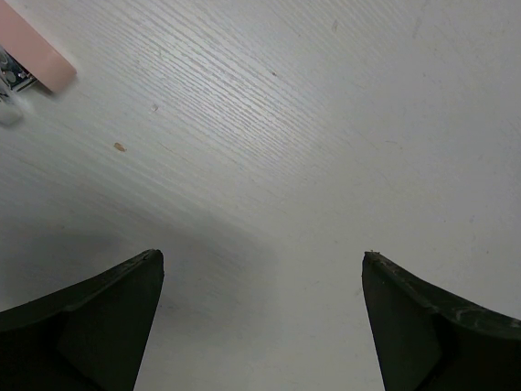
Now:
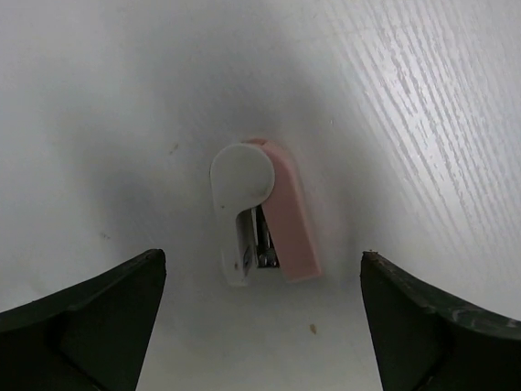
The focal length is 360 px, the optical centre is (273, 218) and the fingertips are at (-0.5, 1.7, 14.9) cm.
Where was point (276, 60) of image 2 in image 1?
out of view
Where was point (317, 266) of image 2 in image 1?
[67, 58]
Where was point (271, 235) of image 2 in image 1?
[1, 45]
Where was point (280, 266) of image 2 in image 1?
[29, 72]
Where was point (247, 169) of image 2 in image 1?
out of view
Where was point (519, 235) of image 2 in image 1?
out of view
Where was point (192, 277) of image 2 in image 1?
out of view
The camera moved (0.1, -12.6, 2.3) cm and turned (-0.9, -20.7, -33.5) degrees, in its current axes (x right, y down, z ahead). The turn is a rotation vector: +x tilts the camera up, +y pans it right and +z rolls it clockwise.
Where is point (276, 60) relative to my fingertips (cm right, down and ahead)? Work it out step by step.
Same point in image 1: out of view, so can't triangulate
Depth ~ 15.1 cm
Right of the camera = (x - centre x) * depth / focal length = (276 - 273) * 15.1 / 360 = 0.1 cm
Down from the camera = (y - centre y) * depth / focal length = (60 - 218) * 15.1 / 360 = -6.6 cm
Offset = (right, down, depth) - fingertips = (0.1, -6.6, 15.1) - (-0.5, 1.7, 14.9) = (0.6, -8.3, 0.2) cm
Is that point where the fingertips would close? no
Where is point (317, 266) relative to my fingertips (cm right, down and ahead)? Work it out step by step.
Same point in image 1: (67, 58)
Lens distortion: small
Without the rotation = (67, 58) rotated by (0.9, 20.7, 33.5) degrees = (318, 19)
Shift in y = 19 - 266 = -247 px
Pixels from centre = 19 - 218 = -199 px
Depth = (focal length * move down - pixels from centre * move ahead) / shift = (360 * (-12.6) - (-199) * 2.3) / (-247) = (-4536 - (-457.7)) / (-247) = -4078.3 / (-247) = 16.5 cm
Right of the camera = (x - centre x) * depth / focal length = (317 - 273) * 16.5 / 360 = 2.0 cm
Down from the camera = (y - centre y) * depth / focal length = (266 - 218) * 16.5 / 360 = 2.2 cm
Offset = (right, down, depth) - fingertips = (2.0, 2.2, 16.5) - (-0.5, 1.7, 14.9) = (2.5, 0.5, 1.6) cm
Is that point where the fingertips would close? maybe
